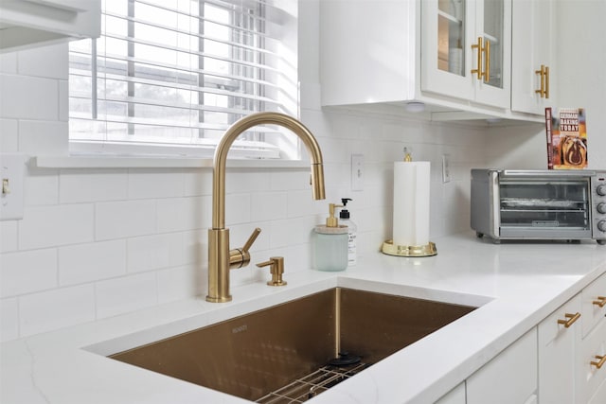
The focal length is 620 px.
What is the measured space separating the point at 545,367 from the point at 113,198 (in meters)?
1.07

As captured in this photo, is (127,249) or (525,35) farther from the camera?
(525,35)

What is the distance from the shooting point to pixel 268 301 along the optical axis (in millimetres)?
1480

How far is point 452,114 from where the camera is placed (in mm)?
2295

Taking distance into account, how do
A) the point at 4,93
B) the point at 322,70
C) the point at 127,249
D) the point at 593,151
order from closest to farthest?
the point at 4,93, the point at 127,249, the point at 322,70, the point at 593,151

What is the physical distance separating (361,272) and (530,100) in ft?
3.86

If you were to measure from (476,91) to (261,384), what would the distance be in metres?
1.21

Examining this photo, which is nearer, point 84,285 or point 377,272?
point 84,285

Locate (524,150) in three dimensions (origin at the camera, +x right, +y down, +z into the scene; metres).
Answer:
(1.03, -0.24, 2.88)

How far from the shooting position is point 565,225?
2324 millimetres

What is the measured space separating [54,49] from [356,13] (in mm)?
956

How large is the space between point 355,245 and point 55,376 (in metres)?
1.07

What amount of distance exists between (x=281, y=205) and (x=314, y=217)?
0.16 m

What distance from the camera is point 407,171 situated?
6.75 ft

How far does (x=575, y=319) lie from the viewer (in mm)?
1594

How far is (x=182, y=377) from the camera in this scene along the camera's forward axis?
4.09ft

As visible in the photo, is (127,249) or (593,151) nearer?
(127,249)

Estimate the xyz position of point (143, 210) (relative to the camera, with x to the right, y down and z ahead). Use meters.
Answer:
(-0.34, 0.02, 1.33)

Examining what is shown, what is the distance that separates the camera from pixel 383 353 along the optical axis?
1593 mm

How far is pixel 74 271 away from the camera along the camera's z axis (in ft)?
3.91

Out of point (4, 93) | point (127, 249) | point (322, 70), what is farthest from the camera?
point (322, 70)

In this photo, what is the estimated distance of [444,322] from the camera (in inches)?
60.3

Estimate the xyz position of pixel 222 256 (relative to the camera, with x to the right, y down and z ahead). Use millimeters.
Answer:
(-181, 123, 1380)
